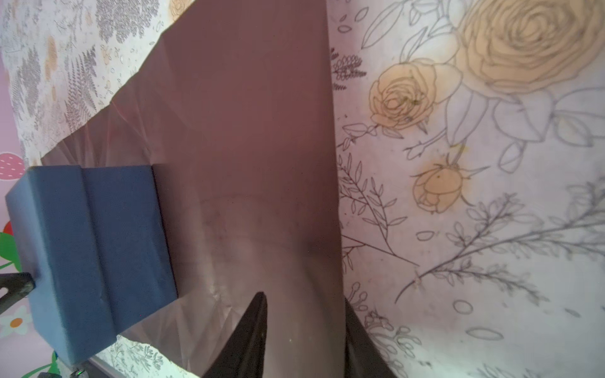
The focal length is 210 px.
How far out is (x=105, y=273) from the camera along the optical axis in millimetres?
164

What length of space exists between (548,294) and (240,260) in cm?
15.5

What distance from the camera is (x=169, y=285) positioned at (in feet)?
0.657

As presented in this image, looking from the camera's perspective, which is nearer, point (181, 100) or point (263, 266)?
point (263, 266)

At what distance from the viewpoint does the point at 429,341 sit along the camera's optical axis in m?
0.096

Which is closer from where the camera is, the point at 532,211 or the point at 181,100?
the point at 532,211

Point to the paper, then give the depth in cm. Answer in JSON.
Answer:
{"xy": [246, 146], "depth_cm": 13.9}

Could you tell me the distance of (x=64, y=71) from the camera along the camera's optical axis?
1.002ft

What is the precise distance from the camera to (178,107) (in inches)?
6.77

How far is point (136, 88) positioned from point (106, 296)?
172 millimetres

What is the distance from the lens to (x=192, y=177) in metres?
0.172

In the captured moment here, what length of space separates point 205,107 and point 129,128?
126mm

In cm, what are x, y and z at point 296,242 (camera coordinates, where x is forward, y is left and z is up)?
(12.8, 0.2, -3.3)

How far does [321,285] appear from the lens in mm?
122

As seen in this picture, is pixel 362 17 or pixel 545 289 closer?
pixel 545 289

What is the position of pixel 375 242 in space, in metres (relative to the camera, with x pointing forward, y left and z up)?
(0.104, -0.037, -0.027)

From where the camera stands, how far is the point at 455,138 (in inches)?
3.31
